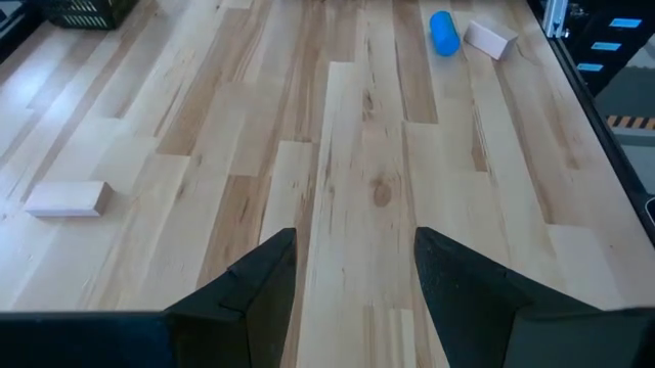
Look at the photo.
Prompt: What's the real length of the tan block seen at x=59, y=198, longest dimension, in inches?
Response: Around 2.8 in

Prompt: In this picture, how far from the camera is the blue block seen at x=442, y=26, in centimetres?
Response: Around 44.7 cm

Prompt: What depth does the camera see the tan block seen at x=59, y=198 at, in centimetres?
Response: Around 29.6 cm

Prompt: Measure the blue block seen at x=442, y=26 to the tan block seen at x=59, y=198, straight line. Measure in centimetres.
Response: Around 48.3 cm

